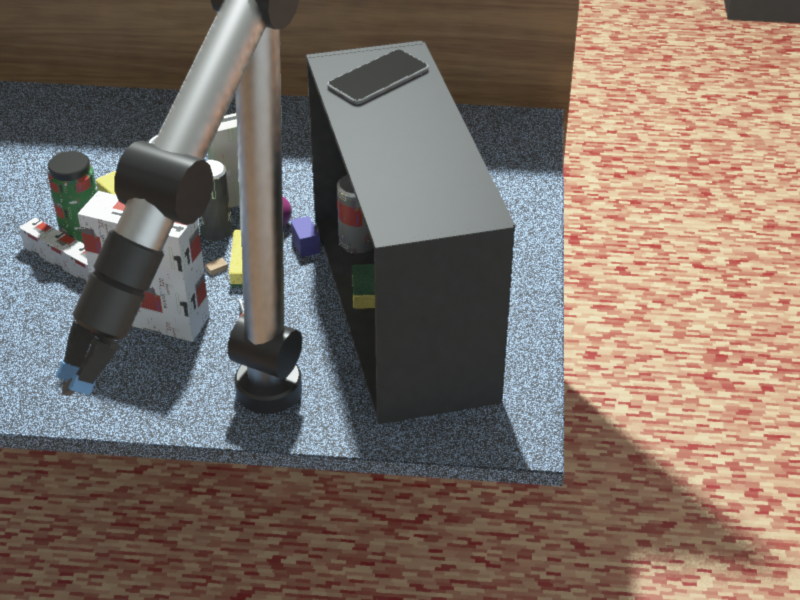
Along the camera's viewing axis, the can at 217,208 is 2.20 m out.
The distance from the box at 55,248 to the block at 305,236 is 0.40 m.
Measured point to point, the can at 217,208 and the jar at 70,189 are 0.24 m apart.
